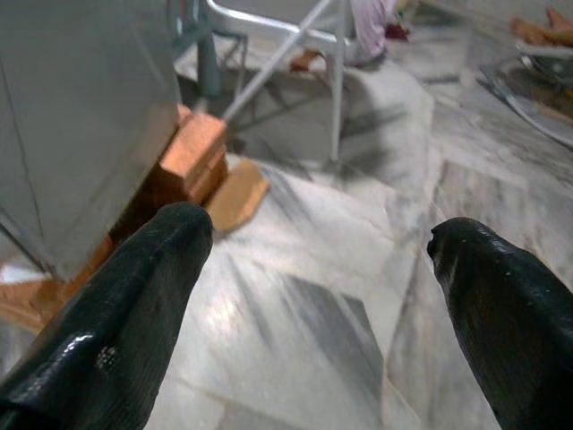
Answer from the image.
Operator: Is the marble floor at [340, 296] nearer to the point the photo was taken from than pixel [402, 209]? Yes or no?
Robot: yes
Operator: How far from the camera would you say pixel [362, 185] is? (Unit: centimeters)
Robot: The camera is 109.8 cm from pixel [362, 185].
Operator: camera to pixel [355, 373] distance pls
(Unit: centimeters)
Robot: It's roughly 79.6 cm from the lens.
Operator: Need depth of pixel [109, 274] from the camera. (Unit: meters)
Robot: Around 0.063 m.
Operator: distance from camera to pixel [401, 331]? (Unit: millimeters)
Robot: Pixel [401, 331] sits about 864 mm away.
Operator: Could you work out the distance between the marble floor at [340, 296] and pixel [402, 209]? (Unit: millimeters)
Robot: Approximately 353 mm.
